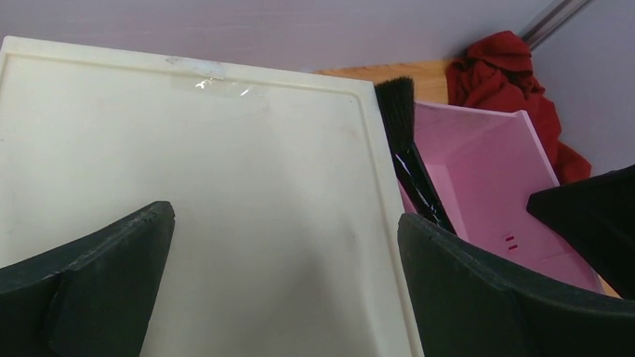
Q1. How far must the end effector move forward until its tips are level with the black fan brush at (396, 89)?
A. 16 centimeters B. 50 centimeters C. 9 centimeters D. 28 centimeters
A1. C

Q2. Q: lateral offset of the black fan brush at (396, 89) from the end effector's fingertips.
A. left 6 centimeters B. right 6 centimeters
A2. B

